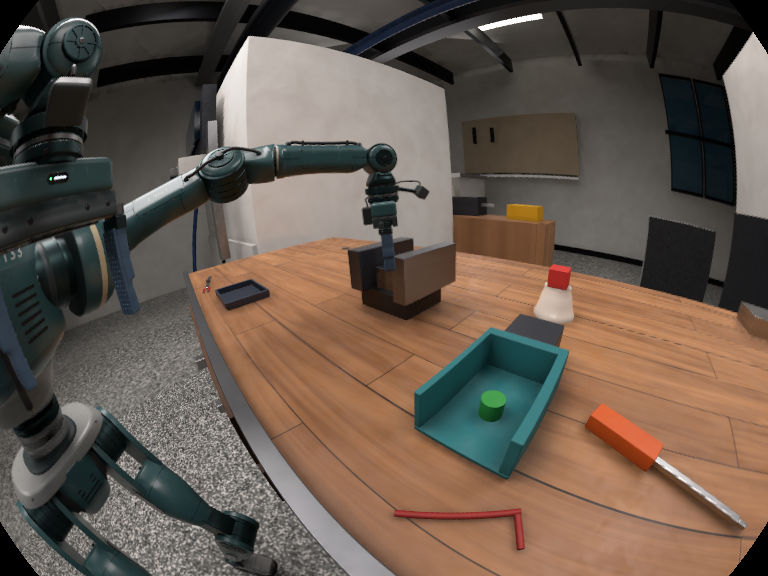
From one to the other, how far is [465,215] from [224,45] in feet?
14.362

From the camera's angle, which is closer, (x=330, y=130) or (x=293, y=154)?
(x=293, y=154)

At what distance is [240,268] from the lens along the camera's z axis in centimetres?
128.8

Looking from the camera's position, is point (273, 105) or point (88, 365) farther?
point (88, 365)

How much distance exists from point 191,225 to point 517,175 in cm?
650.5

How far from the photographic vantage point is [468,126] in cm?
534.9

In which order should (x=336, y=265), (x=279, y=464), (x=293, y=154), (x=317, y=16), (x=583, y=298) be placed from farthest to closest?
(x=317, y=16)
(x=336, y=265)
(x=583, y=298)
(x=293, y=154)
(x=279, y=464)

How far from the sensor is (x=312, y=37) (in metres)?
3.210

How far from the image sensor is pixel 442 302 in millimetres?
714

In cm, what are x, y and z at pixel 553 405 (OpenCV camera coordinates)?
(25.0, 17.4, 32.0)

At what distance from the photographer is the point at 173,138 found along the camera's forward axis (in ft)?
10.897

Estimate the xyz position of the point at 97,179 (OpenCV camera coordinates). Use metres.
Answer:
(-0.207, -0.078, 0.104)

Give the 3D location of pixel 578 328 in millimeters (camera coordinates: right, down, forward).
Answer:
(446, 93, 506)

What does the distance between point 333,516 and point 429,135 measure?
3.253 metres

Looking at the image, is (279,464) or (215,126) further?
(215,126)

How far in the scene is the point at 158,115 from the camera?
2.951 metres

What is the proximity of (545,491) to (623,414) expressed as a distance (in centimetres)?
19.2

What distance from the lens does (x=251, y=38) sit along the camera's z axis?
3.973 feet

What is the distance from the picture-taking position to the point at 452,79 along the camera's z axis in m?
4.865

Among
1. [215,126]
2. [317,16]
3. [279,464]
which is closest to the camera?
[279,464]

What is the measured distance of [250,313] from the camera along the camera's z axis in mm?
723

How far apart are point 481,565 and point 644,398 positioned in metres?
0.367

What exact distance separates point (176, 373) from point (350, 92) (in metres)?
2.839
